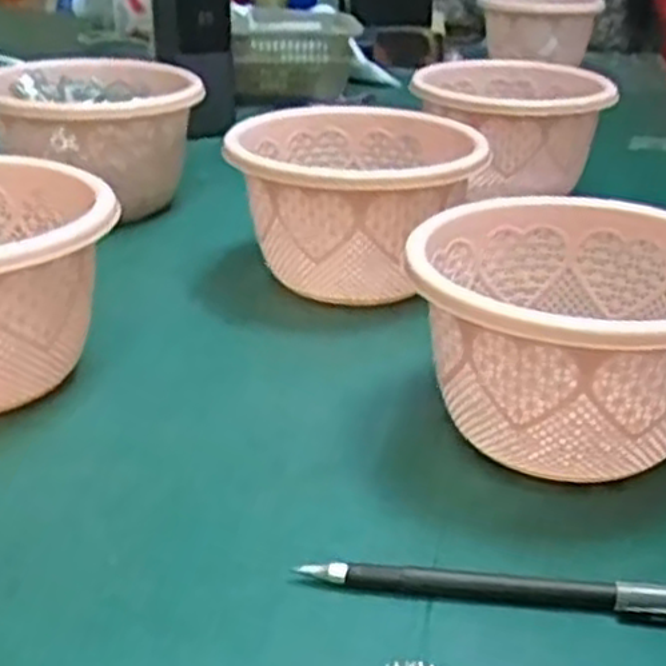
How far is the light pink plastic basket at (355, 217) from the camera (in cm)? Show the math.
Edge pixels: (222, 155), (490, 155)
Actual span ≈ 15.8 cm
Span in the image = 490 − 222 = 268 px
Focal length ≈ 950 px
Distance = focal length × actual span / span in the image = 950 × 15.8 / 268 = 56.0 cm
